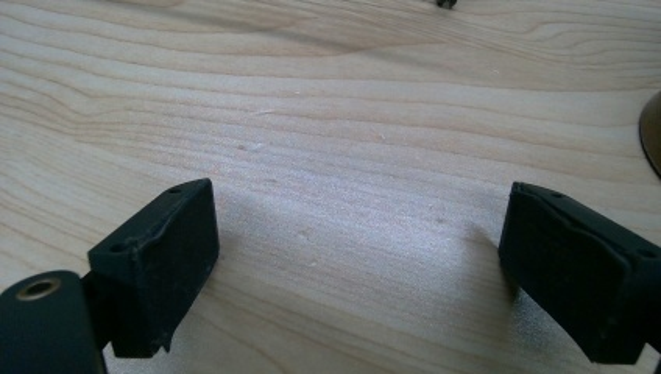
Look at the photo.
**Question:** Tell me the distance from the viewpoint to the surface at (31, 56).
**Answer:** 135 mm.

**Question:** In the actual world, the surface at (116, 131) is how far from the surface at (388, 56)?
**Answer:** 106 mm.

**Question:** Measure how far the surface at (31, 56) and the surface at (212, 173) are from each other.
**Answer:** 97 mm.

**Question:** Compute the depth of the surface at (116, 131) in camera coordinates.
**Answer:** 119 mm.

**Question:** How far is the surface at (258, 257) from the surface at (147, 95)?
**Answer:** 78 mm.

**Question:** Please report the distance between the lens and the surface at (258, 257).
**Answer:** 100 mm.

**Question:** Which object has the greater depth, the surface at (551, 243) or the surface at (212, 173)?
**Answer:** The surface at (212, 173).

